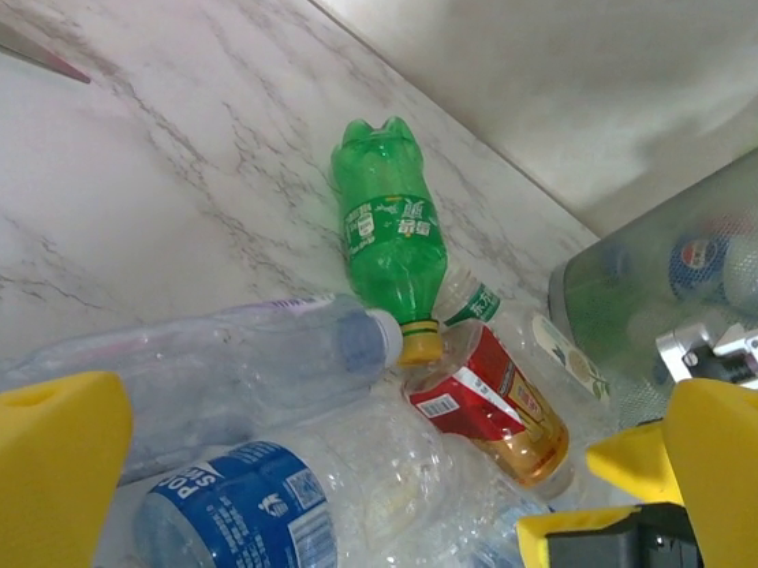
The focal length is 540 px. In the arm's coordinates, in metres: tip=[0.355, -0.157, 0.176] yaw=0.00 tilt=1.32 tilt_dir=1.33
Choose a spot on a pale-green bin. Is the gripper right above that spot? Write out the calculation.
Pale-green bin: pixel (598, 309)
Spot straight below the gripper: (85, 537)
Offset right in the picture: about 0.336 m
Offset up in the picture: about 0.218 m
Picture right, in the arm's axes = (cos(yaw), sin(yaw)) = (cos(0.00), sin(0.00)) = (1.000, 0.000)
Picture up, in the arm's axes = (-sin(yaw), cos(yaw)) = (0.000, 1.000)
Move = offset right * picture right + offset up * picture up = 0.336 * (1.000, 0.000) + 0.218 * (0.000, 1.000) = (0.336, 0.218) m
New position = tip + move = (0.355, -0.157) + (0.336, 0.218) = (0.691, 0.061) m
Length of the move = sqrt(0.336^2 + 0.218^2) = 0.401 m
Lined up (within 0.02 m)? 0.401 >= 0.02, so no
